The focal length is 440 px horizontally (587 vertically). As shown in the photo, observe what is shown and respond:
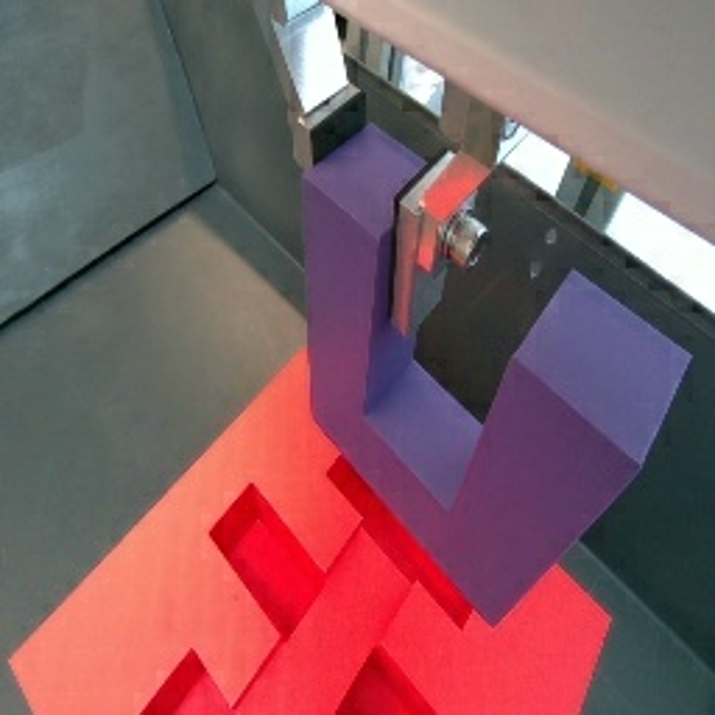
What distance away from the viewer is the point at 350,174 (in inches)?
5.10

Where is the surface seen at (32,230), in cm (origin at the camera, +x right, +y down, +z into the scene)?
(-27.7, -8.3, 37.7)

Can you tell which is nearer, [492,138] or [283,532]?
[492,138]

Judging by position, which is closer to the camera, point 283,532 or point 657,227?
point 283,532

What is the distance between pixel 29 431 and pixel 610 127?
39.1 cm

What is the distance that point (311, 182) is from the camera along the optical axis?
12.8 centimetres

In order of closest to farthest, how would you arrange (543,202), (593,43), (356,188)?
1. (593,43)
2. (356,188)
3. (543,202)

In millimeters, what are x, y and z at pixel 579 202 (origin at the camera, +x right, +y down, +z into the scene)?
(159, -80, 299)

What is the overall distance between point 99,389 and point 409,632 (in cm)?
27.5

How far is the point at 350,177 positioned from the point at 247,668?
0.193 meters

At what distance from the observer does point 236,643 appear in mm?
227

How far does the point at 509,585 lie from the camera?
0.488 feet

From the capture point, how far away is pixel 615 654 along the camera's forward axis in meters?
0.290

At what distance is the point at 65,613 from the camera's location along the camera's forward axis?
0.742 ft

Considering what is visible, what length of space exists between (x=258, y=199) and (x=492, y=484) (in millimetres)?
365

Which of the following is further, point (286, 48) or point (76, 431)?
point (76, 431)

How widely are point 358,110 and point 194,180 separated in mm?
370

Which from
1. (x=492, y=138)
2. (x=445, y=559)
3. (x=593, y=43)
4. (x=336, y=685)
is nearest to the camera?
(x=593, y=43)

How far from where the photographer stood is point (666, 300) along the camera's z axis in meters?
0.240

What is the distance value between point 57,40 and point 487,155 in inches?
17.70

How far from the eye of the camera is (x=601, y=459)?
3.78 inches

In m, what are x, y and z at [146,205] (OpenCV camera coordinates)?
(-0.201, -0.113, 0.430)

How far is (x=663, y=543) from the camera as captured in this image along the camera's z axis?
288mm
